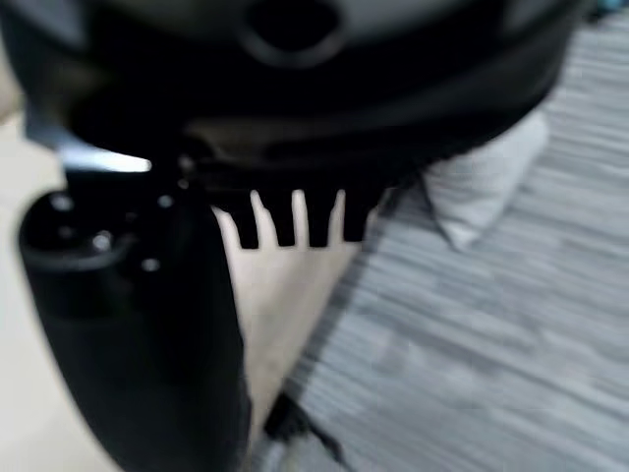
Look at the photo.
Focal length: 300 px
**How far apart are the surface at (43, 315) and the surface at (502, 370) in real space, point to point? Give it in inches.**
That's roughly 26.5 inches.

**Kindly provide the distance between the surface at (559, 268) and the surface at (479, 438). Give it in inches.**
About 15.1 inches apart.

**Estimate how far from the lens the surface at (607, 347) is. Give it in inches.**
21.3 inches, roughly.

**How far into the scene is the surface at (419, 382), counting from the camera? Give it in inches.**
Around 22.3 inches.

**Hey, which is nearer the camera, the surface at (43, 315) or the surface at (559, 268)?**
The closer one is the surface at (43, 315).

